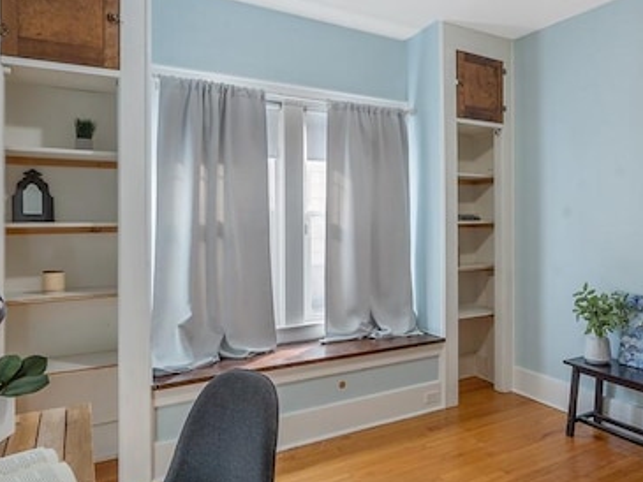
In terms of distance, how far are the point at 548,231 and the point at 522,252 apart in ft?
0.99

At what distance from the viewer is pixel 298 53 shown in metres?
3.50

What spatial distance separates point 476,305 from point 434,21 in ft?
7.22

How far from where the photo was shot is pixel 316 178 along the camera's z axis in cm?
365

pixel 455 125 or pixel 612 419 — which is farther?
pixel 455 125

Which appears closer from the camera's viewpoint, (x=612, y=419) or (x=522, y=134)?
(x=612, y=419)

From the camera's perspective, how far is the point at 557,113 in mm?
3332

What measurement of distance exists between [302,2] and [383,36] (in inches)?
30.0

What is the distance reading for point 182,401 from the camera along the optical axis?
2890 millimetres

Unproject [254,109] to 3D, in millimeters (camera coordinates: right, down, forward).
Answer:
(-385, -808, 3272)

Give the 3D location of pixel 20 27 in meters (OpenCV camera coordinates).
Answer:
(-1.29, -0.95, 2.54)

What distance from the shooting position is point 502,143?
12.2 feet

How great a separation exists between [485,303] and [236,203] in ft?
6.84

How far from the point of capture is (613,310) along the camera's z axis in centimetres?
280

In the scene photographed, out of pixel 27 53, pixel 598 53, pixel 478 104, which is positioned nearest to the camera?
pixel 27 53

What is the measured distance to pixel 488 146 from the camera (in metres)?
3.88

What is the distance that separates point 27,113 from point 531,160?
10.1 feet

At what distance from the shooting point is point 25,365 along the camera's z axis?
5.76 ft

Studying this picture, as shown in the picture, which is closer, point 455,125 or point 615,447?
point 615,447

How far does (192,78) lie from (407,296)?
1985 mm

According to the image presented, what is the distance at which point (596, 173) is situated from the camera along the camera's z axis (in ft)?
10.0

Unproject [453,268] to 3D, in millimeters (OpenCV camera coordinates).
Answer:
(939, 192, 3545)

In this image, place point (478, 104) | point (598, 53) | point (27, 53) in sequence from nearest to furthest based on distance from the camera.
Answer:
point (27, 53) → point (598, 53) → point (478, 104)
